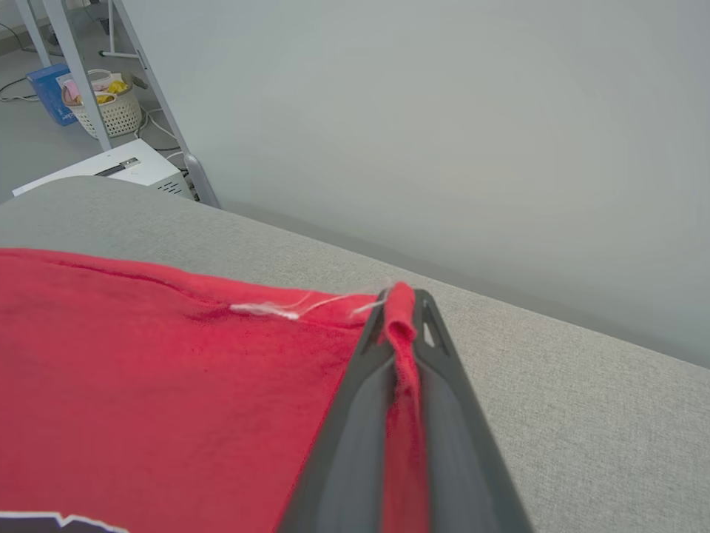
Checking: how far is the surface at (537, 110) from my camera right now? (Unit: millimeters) Around 377 mm.
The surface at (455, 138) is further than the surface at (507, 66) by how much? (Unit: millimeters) Around 89 mm.
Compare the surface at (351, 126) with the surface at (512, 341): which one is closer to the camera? The surface at (512, 341).
